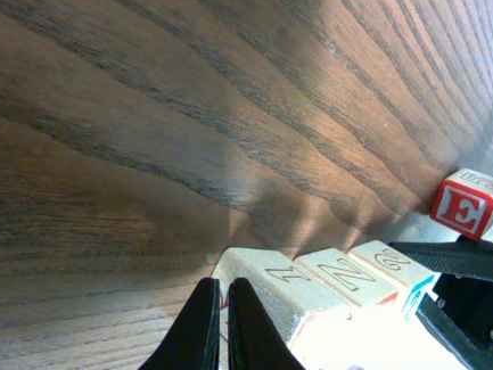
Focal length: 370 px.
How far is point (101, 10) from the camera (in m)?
0.063
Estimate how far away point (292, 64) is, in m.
0.099
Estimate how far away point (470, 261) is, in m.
0.184
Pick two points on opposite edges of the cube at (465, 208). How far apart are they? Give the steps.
Real size ≈ 4.0 cm
Edges: (455, 229), (483, 174)
Size in the image = √((483 - 455)² + (229 - 174)²) = 62 px
